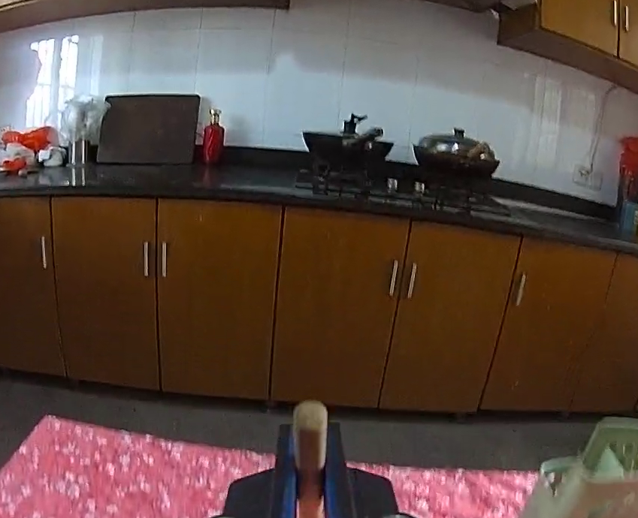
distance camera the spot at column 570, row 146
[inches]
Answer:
72.4 in
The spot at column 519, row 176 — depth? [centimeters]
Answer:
186.9 cm
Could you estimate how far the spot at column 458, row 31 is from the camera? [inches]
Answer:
67.6 in
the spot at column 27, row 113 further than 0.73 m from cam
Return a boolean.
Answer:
true
